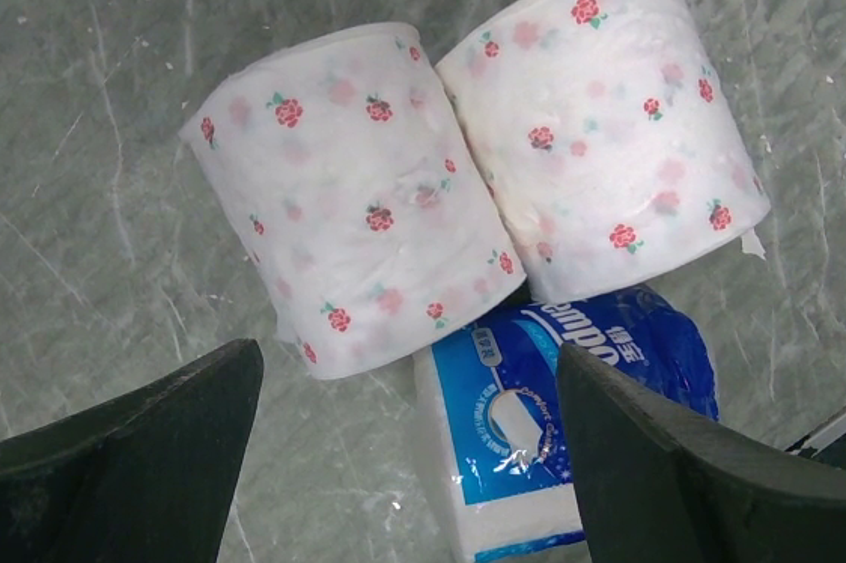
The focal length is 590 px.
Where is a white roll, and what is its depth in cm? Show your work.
Position in the image: (610, 155)
Edge pixels: (485, 177), (717, 79)
Apparent size = √((717 - 485)² + (177 - 79)²) = 252 px
Physical size ≈ 9.6 cm
Distance = focal length · physical size / apparent size = 590 · 9.6 / 252 = 22.5 cm
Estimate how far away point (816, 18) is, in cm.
31.6
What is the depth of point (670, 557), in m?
0.081
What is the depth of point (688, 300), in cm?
32.8
